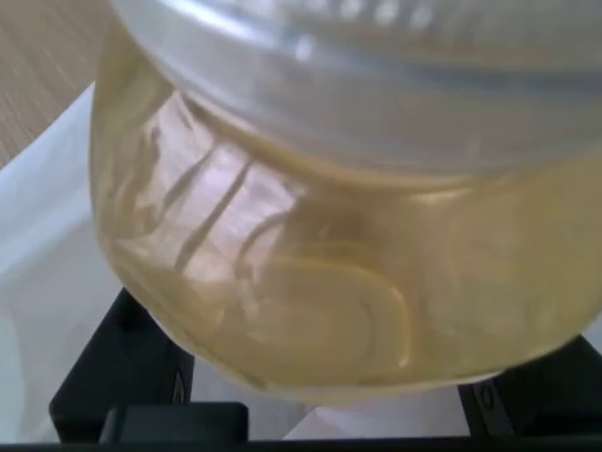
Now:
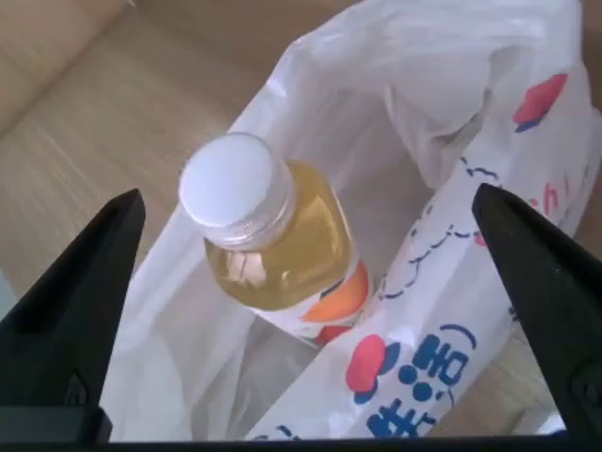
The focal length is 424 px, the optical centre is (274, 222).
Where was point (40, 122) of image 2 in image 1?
out of view
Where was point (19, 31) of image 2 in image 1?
out of view
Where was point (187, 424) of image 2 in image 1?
out of view
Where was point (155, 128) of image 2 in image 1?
[103, 26]
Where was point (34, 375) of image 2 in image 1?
on the gripper
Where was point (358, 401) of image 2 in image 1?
out of view
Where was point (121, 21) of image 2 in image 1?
out of view
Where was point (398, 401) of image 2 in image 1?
out of view
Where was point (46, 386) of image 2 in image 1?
on the gripper
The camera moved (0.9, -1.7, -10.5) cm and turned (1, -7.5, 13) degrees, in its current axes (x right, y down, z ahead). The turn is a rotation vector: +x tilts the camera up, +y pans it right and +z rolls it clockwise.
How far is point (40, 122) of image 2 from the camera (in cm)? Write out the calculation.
In image 1: out of view, so can't triangulate
Depth ≈ 52.9 cm
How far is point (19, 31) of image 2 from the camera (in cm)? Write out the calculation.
In image 1: out of view, so can't triangulate
Depth ≈ 50.9 cm
